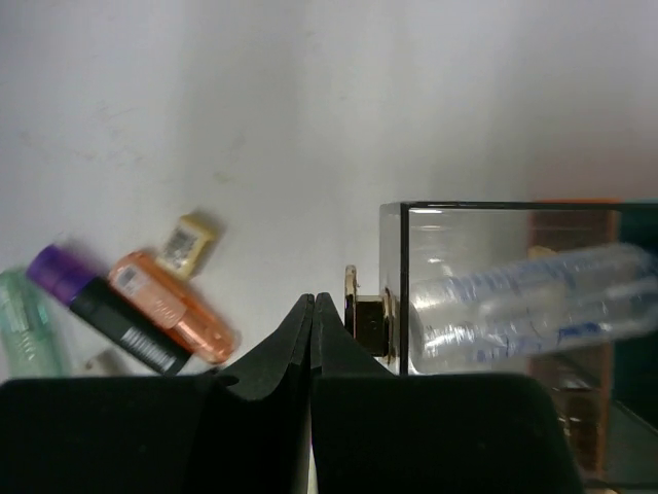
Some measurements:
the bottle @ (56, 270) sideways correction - 15 centimetres to the left
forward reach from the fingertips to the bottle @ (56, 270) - 6 centimetres
